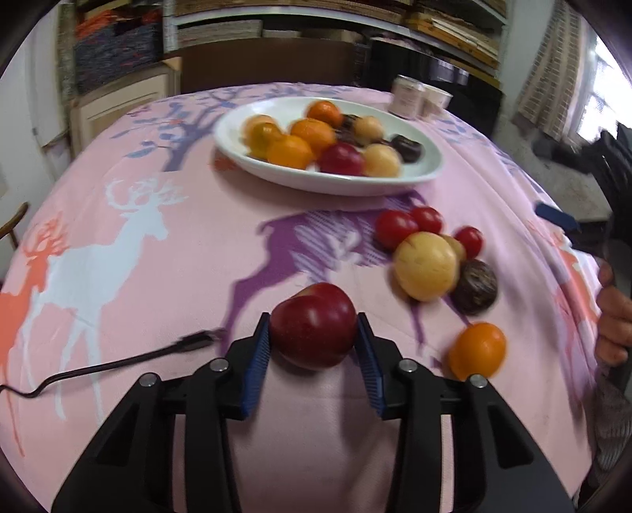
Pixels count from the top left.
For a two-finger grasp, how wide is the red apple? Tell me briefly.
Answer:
3.9 cm or so.
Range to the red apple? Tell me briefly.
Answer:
9.5 cm, roughly.
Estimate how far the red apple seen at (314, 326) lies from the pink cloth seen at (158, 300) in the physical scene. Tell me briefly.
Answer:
Just about 10.2 cm.
